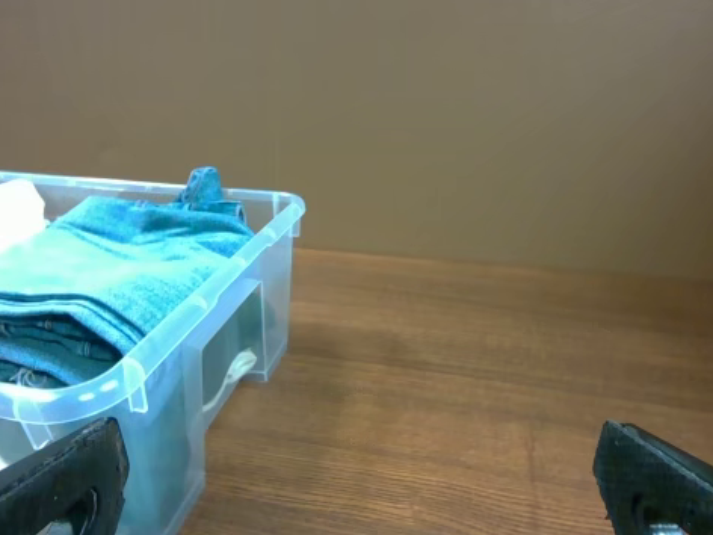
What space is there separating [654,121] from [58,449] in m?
0.60

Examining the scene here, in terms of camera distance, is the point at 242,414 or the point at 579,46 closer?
the point at 242,414

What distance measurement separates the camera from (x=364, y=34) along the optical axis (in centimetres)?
52.6

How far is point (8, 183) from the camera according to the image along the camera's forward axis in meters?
0.46

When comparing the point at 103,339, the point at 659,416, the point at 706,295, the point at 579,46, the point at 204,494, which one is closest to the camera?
the point at 103,339

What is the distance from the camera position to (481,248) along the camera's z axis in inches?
24.09

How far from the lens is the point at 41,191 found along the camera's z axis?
0.47 m

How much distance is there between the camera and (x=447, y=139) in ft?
1.84

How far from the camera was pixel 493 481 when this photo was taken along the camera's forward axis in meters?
0.32

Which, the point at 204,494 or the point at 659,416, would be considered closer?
the point at 204,494

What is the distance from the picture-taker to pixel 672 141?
20.37 inches

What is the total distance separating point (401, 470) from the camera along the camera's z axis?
1.065 feet

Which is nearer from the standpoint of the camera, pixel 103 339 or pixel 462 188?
pixel 103 339

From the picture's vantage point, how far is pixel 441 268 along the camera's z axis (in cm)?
60.2

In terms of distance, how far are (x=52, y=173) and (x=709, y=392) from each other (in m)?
0.80

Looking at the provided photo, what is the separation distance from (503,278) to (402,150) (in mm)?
194

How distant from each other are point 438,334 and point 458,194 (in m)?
0.20

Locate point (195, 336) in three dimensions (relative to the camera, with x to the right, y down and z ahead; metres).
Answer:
(-0.086, 0.037, 0.267)

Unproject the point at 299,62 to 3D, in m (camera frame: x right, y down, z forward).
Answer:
(-0.063, -0.231, 0.552)

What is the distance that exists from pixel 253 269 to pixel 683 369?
1.256 ft

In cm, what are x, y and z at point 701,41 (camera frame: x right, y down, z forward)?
(34.6, -22.6, 47.2)

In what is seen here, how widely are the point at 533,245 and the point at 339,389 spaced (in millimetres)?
332

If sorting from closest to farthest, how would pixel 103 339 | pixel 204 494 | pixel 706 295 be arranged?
pixel 103 339
pixel 204 494
pixel 706 295
